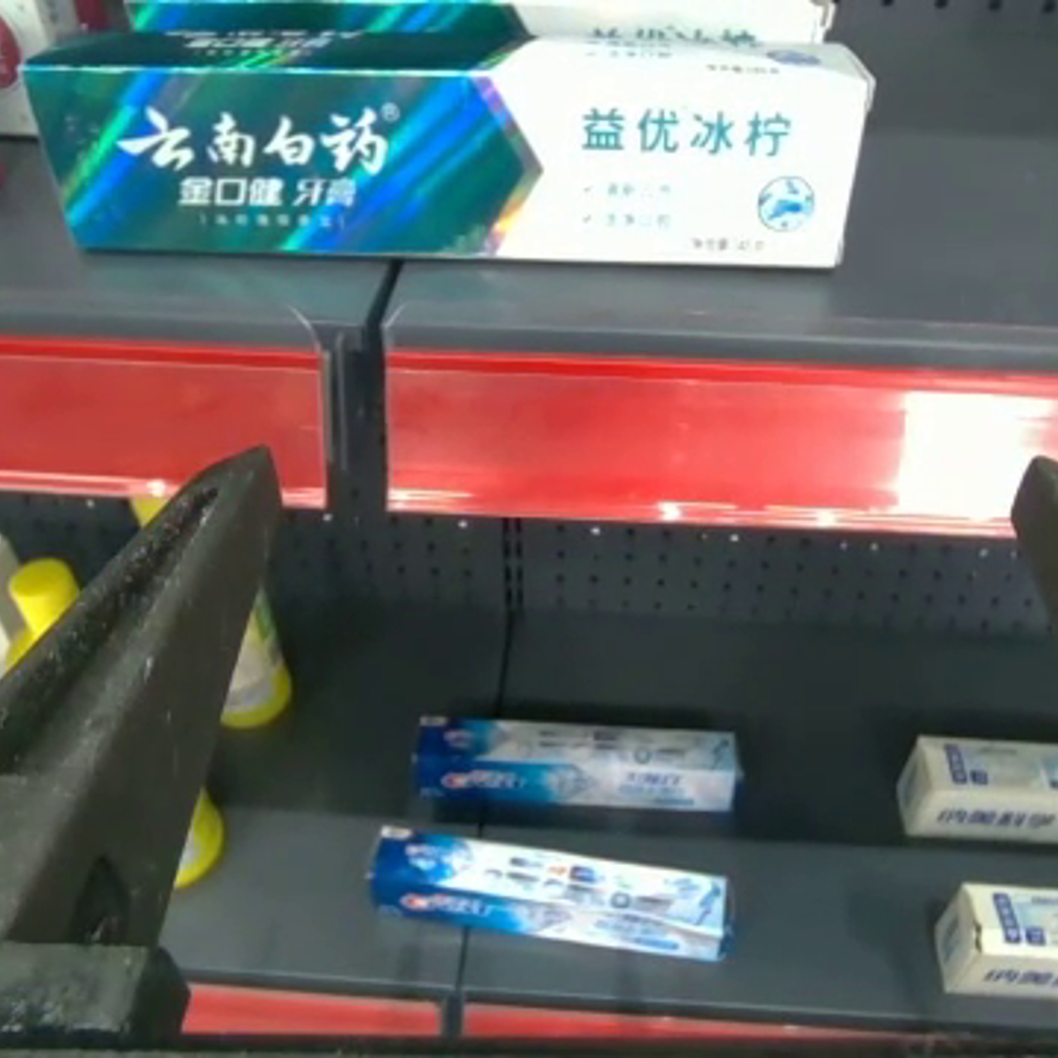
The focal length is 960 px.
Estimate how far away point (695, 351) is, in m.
0.24
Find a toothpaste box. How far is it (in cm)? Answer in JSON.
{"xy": [448, 880], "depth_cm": 52.4}
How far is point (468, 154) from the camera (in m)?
0.25
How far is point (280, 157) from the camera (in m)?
0.25
